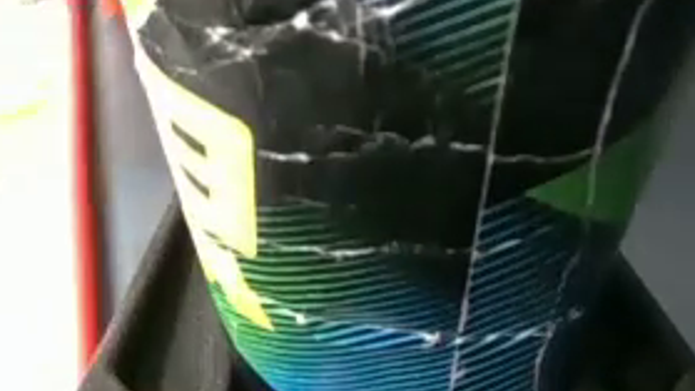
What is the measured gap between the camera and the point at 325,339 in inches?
2.95

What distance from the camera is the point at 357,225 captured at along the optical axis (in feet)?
0.209

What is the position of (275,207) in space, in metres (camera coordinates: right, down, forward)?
(-0.006, 0.001, 0.063)

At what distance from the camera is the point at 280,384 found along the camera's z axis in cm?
8.2

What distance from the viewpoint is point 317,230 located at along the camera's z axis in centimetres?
6.4

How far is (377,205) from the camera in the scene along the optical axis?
0.062 metres

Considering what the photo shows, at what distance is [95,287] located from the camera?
0.833 ft

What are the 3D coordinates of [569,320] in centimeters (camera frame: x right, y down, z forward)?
(2.0, 1.1, 7.6)

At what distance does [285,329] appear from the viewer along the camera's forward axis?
75 mm

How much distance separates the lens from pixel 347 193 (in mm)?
61

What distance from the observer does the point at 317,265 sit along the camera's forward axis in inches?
2.66

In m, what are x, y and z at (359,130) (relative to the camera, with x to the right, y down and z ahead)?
(0.001, -0.004, 0.056)
